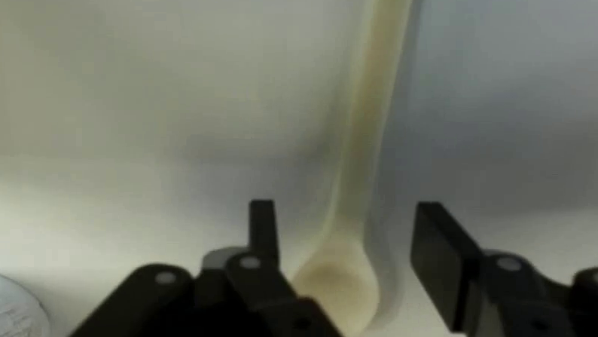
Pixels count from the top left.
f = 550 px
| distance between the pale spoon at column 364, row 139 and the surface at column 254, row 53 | 0.046 m. |
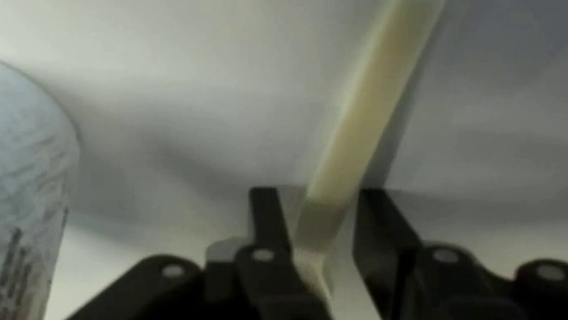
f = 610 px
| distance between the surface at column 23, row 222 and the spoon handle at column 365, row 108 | 0.085 m. |
